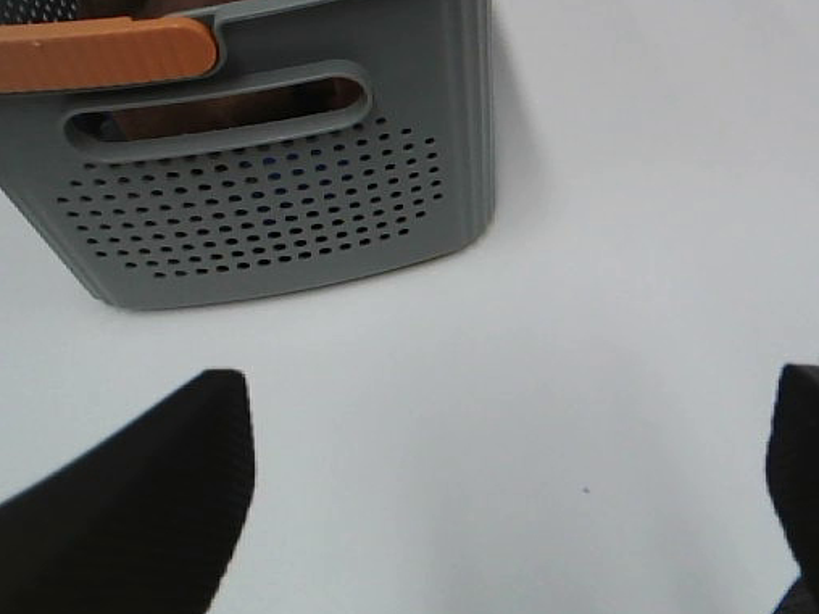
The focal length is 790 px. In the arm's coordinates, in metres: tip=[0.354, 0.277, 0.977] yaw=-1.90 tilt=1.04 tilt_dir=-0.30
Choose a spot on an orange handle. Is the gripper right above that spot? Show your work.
Orange handle: at (100, 52)
Spot straight below the gripper: below the picture
Error right in the picture ≈ -0.144 m
Error up in the picture ≈ 0.170 m
Picture right, in the arm's axes = (cos(yaw), sin(yaw)) = (cos(-1.90), sin(-1.90)) = (-0.323, -0.946)
Picture up, in the arm's axes = (-sin(yaw), cos(yaw)) = (0.946, -0.323)
Move = error right × picture right + error up × picture up = -0.144 × (-0.323, -0.946) + 0.170 × (0.946, -0.323) = (0.207, 0.081) m
Target = tip + move = (0.354, 0.277) + (0.207, 0.081) = (0.561, 0.358) m
Distance to move = √(0.207² + 0.081²) = 0.222 m
Lined up (within 0.02 m)? 0.222 ≥ 0.02, so no
